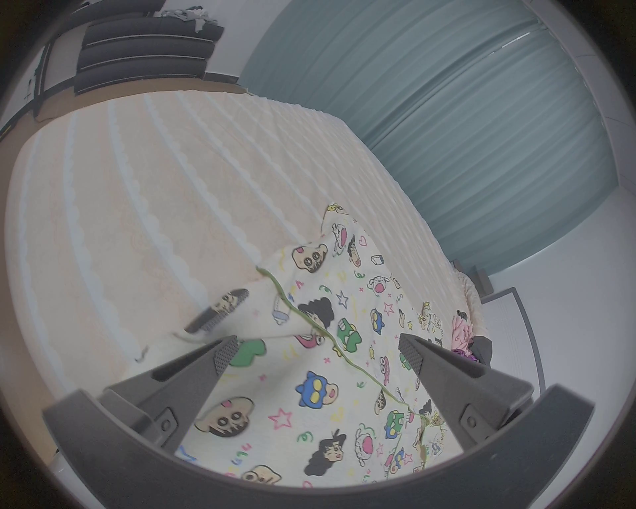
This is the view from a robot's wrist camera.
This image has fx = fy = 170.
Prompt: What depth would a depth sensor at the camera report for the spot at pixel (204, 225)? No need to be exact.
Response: 17 cm

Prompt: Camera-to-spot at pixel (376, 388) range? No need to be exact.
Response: 20 cm

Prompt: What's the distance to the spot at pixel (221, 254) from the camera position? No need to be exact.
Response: 17 cm

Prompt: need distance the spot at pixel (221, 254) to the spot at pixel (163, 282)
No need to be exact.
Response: 7 cm

